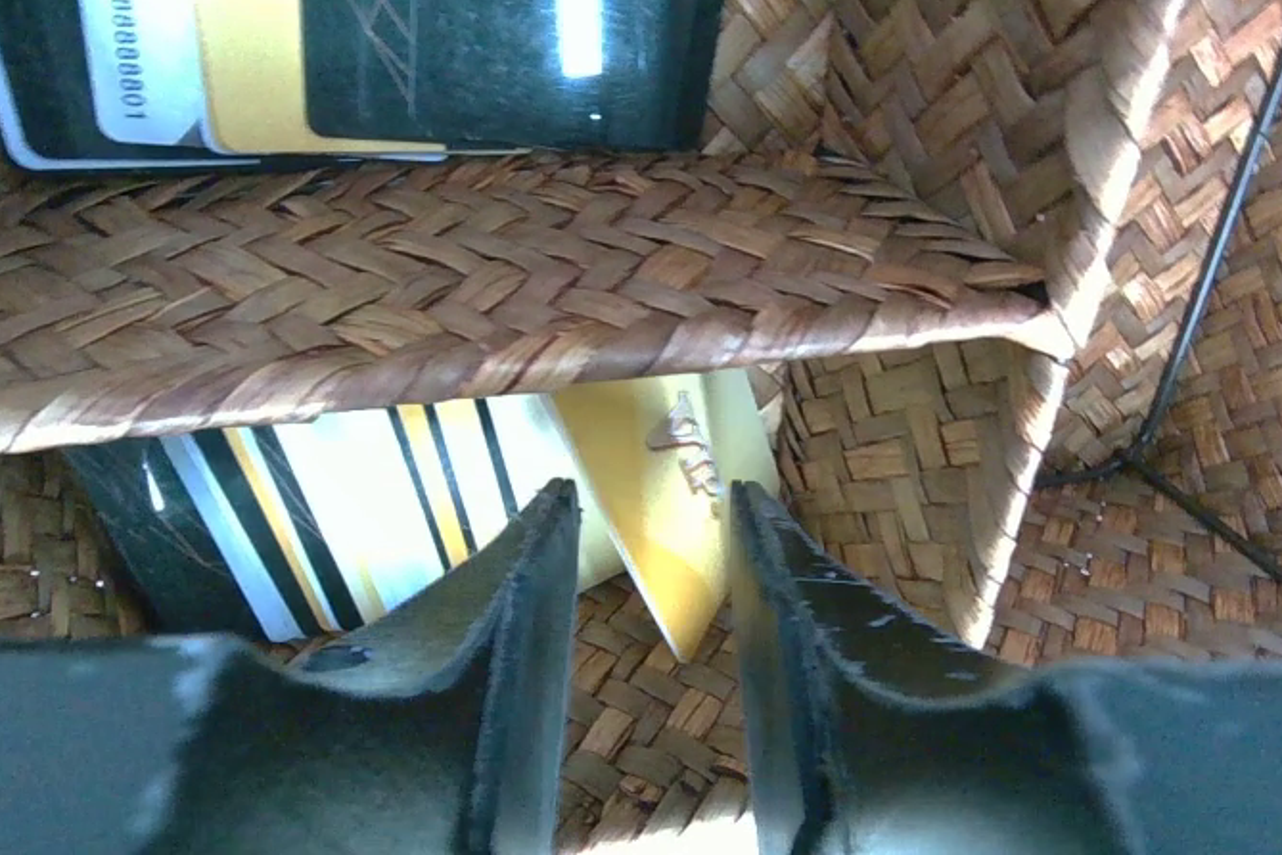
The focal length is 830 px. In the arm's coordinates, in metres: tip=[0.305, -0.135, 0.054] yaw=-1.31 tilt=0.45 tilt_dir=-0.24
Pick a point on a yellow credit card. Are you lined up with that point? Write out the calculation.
Yellow credit card: pixel (248, 112)
Going straight down, the gripper lands at: (643, 477)
Error right in the image ≈ -0.061 m
Error up in the image ≈ 0.064 m
Image right, in the arm's axes = (cos(yaw), sin(yaw)) = (cos(-1.31), sin(-1.31)) = (0.258, -0.966)
Image up, in the arm's axes = (-sin(yaw), cos(yaw)) = (0.966, 0.258)
Move = error right × image right + error up × image up = -0.061 × (0.258, -0.966) + 0.064 × (0.966, 0.258) = (0.046, 0.075) m
Target = tip + move = (0.305, -0.135) + (0.046, 0.075) = (0.351, -0.060) m
Length of the move = √(0.046² + 0.075²) = 0.088 m
Lined up (within 0.02 m)? 0.088 ≥ 0.02, so no
